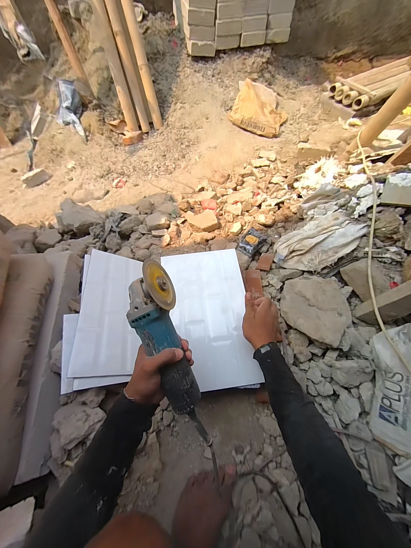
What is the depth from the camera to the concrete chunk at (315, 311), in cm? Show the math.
Opposite edges: (280, 311), (351, 312)
Physical size across the line of sight ≈ 21.4 cm
Size in the image = sqrt((351 - 280)^2 + (312 - 311)^2) = 71 px
Focal length ≈ 200 px
Depth = focal length * physical size / size in the image = 200 * 21.4 / 71 = 60.3 cm
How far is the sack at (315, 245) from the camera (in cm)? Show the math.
Opposite edges: (285, 268), (366, 223)
Physical size across the line of sight ≈ 30.7 cm
Size in the image = sqrt((366 - 285)^2 + (268 - 223)^2) = 93 px
Depth = focal length * physical size / size in the image = 200 * 30.7 / 93 = 66.0 cm
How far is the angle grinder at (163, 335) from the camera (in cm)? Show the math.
Opposite edges: (162, 266), (207, 446)
Physical size across the line of sight ≈ 33.4 cm
Size in the image = sqrt((207 - 162)^2 + (446 - 266)^2) = 186 px
Depth = focal length * physical size / size in the image = 200 * 33.4 / 186 = 35.9 cm
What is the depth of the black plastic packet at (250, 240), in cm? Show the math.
Opposite edges: (258, 232), (244, 254)
Physical size across the line of sight ≈ 10.8 cm
Size in the image = sqrt((258 - 244)^2 + (254 - 232)^2) = 26 px
Depth = focal length * physical size / size in the image = 200 * 10.8 / 26 = 83.1 cm
